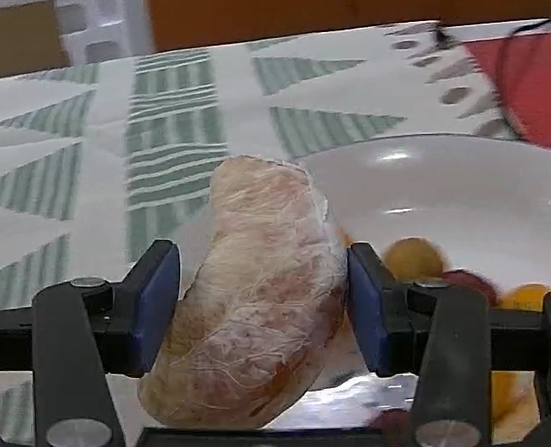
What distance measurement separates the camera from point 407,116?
1.158ft

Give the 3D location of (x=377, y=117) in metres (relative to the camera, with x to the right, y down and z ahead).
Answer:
(0.059, -0.060, 0.355)

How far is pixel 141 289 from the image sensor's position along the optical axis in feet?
0.35

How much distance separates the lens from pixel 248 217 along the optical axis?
0.14m

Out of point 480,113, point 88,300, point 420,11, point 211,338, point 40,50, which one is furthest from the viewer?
point 40,50

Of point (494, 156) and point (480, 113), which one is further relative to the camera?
point (480, 113)

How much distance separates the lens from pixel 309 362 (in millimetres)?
121

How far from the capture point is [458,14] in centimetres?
70.5

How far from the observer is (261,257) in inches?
5.16

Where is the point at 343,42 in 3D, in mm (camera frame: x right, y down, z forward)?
(51, -133, 451)

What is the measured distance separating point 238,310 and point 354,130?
0.24 m

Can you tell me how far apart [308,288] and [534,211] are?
0.503ft

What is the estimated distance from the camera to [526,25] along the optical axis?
1.516 feet

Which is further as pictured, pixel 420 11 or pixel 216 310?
pixel 420 11

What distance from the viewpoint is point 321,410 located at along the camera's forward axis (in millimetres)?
200

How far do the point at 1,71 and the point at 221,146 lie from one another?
4.960 feet

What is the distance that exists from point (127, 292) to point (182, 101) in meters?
0.31

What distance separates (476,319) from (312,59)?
14.39 inches

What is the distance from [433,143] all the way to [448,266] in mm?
55

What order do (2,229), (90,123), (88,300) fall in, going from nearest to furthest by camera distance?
(88,300) → (2,229) → (90,123)

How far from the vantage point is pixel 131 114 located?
39.0cm

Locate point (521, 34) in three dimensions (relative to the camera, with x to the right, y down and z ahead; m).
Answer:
(0.191, -0.139, 0.443)

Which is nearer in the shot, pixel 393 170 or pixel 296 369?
pixel 296 369
